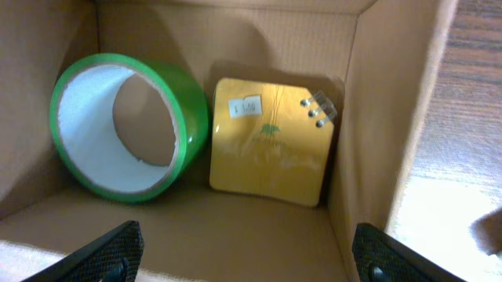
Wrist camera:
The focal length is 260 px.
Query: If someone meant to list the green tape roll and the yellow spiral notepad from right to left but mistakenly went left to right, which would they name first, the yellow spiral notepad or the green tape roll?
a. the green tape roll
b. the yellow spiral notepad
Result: a.
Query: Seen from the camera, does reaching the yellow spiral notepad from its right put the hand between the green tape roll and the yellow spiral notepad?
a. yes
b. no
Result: b.
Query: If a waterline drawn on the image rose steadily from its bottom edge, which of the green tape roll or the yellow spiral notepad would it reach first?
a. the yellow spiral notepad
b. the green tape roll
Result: b.
